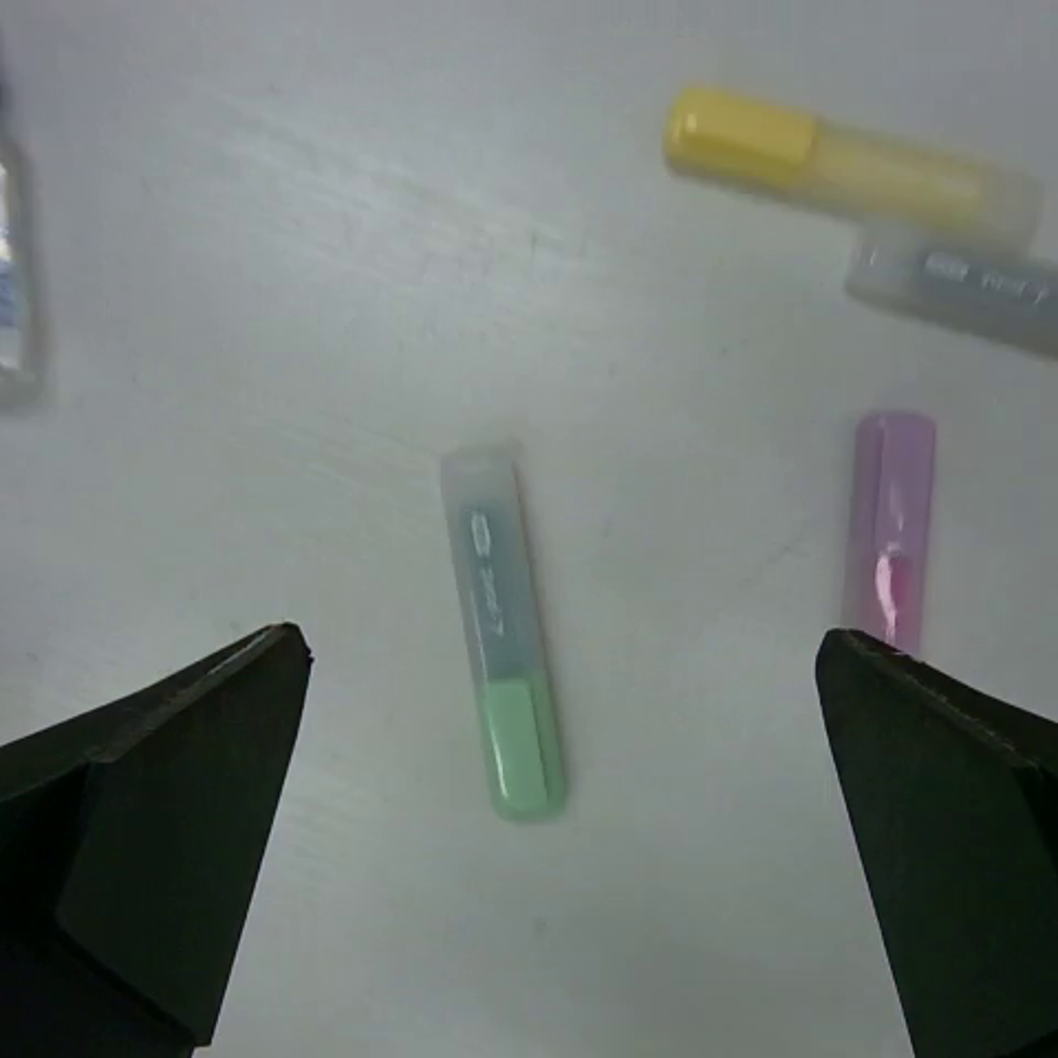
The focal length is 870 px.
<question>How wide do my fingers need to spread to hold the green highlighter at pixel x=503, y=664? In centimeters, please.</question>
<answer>2.4</answer>
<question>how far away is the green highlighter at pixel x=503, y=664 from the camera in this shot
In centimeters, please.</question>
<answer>27.0</answer>
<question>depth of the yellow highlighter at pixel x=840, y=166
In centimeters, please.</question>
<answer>26.5</answer>
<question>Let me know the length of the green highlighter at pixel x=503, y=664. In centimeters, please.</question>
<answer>11.8</answer>
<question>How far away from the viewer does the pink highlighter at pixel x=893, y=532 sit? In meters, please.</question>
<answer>0.263</answer>
